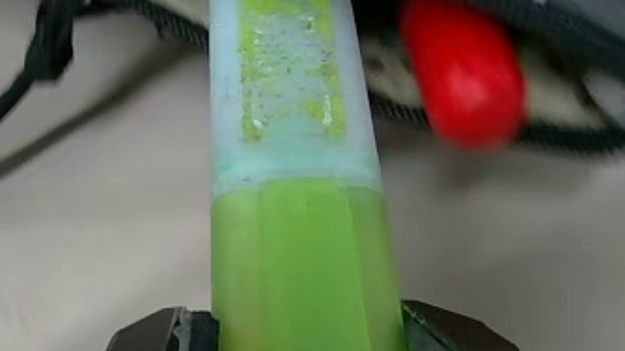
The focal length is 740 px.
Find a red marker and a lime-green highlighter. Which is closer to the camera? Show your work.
Red marker: pixel (469, 77), depth ≈ 12.7 cm
Lime-green highlighter: pixel (303, 277), depth ≈ 9.2 cm
Depths: 9.2 < 12.7
Answer: lime-green highlighter
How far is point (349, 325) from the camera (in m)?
0.088
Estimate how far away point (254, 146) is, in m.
0.106
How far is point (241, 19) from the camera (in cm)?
12.0
